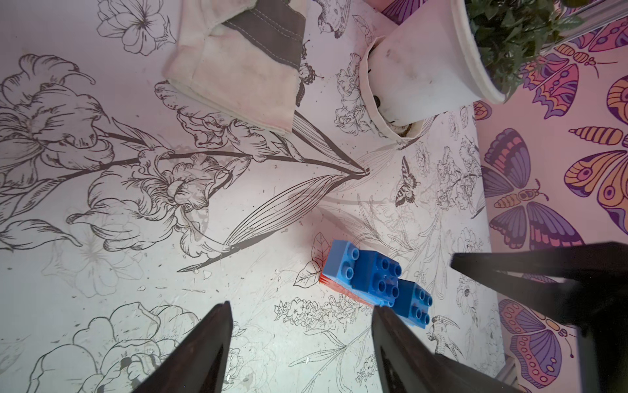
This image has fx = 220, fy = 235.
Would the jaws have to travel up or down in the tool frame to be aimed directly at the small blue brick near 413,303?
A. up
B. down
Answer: B. down
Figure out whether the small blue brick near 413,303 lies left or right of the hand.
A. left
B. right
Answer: B. right
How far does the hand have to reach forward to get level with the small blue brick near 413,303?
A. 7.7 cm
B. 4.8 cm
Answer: A. 7.7 cm
